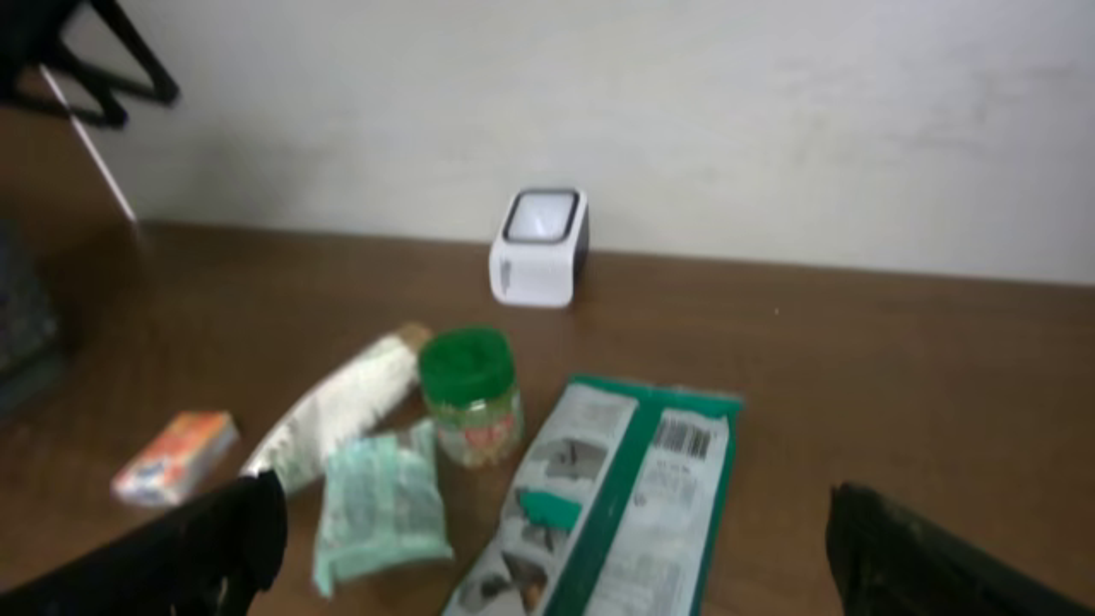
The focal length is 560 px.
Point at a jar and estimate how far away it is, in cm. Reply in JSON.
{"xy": [466, 360], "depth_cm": 37.8}
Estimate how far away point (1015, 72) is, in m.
0.454
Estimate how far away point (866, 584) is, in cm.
8.2
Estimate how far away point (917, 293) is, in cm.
53.7
